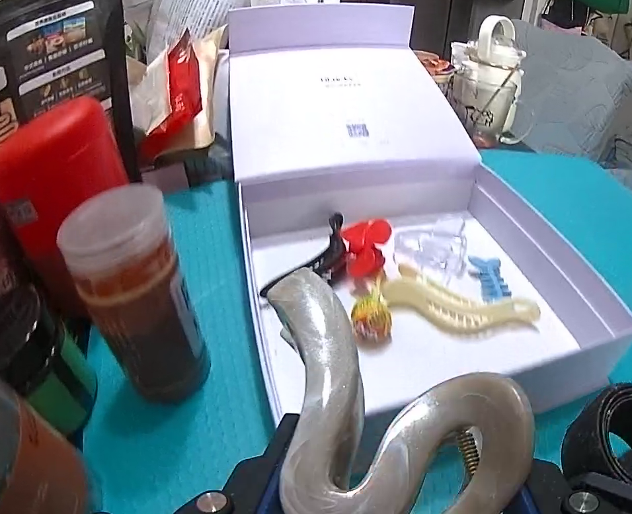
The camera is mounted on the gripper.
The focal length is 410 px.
**Question:** Based on this photo, what's the distance between the blue clip at 491,274 and the open lilac box at 587,294?
**Answer:** 0.078 m.

**Question:** Based on this photo, what's the distance between the red canister at 55,181 and the brown-filled jar at 137,294?
**Answer:** 0.119 m.

**Question:** Based on this photo, what's the distance between point 408,131 and the box lid at 342,108?
**Answer:** 0.066 m.

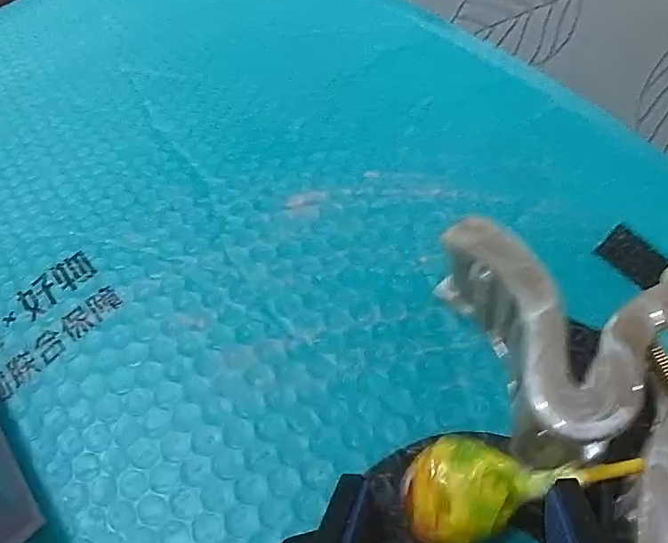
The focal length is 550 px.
**Question:** Based on this photo, what's the distance between the teal bubble-textured table mat at 243,210 and point 19,426?
**Answer:** 0.103 m.

**Question:** Based on this photo, what's the distance between the lollipop at 461,495 and point 316,146?
**Answer:** 0.148 m.

**Question:** Based on this photo, what's the distance between point 386,429 and point 362,192?
**Answer:** 0.091 m.

